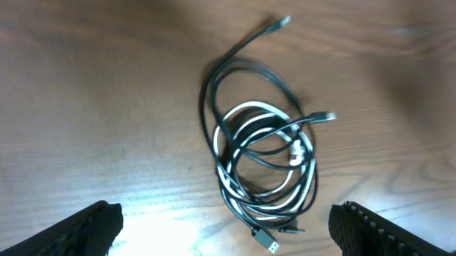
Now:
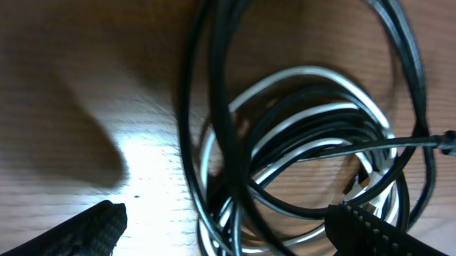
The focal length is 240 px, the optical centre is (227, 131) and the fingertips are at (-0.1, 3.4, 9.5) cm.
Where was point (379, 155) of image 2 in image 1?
[289, 132]
